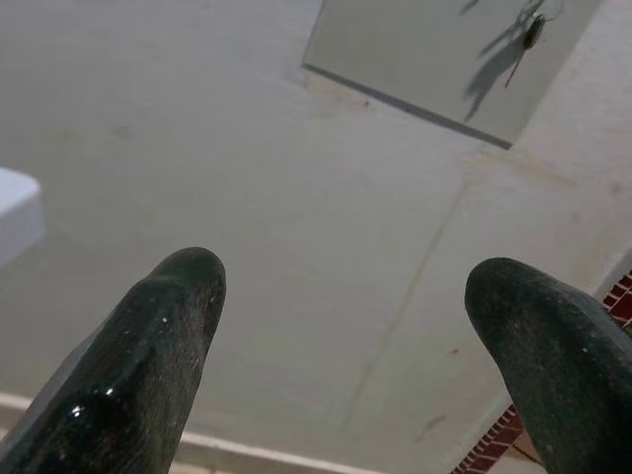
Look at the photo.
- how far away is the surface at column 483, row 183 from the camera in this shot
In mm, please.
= 583
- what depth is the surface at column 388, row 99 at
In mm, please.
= 522
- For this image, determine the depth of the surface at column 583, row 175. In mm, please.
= 584
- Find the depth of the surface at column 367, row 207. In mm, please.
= 596
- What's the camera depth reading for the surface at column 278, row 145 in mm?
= 549
